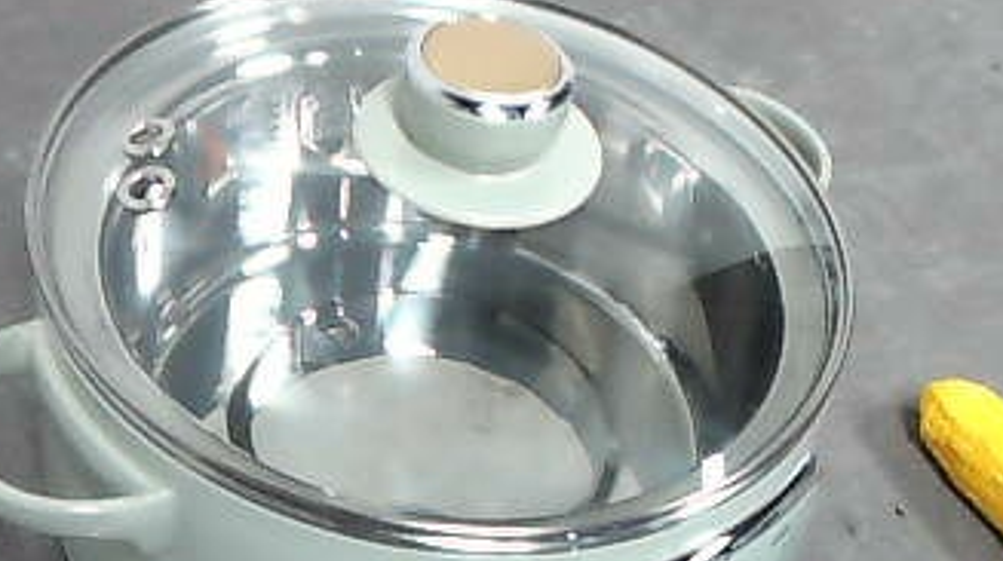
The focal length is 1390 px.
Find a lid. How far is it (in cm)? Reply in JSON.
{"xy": [501, 317], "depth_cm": 52.1}
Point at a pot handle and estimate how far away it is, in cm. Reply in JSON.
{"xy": [142, 516], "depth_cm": 35.1}
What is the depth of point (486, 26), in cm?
37.9
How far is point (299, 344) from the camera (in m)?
0.498
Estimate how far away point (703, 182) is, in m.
0.473
